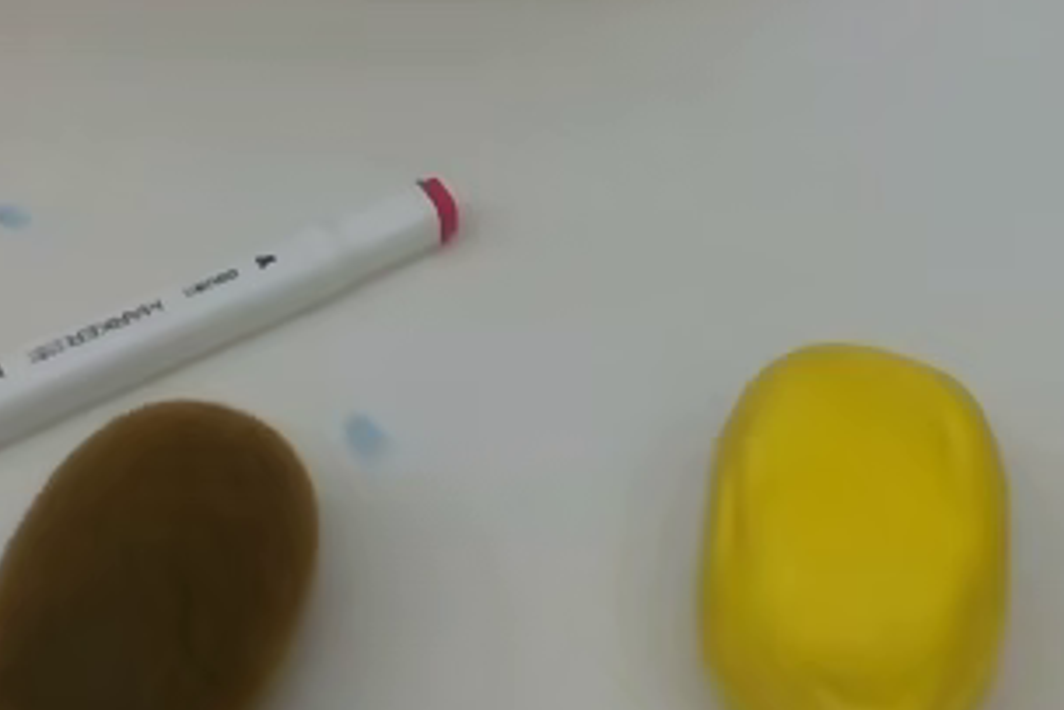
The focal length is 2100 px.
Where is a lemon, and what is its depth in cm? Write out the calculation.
Location: (859, 526)
Edges: (705, 571), (1006, 571)
Apparent size = 1006 - 705 = 301 px
Real size ~ 5.5 cm
Distance from the camera = focal length * real size / apparent size = 2100 * 5.5 / 301 = 38.4 cm
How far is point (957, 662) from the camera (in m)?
0.380
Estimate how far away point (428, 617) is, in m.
0.419
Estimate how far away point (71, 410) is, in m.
0.442
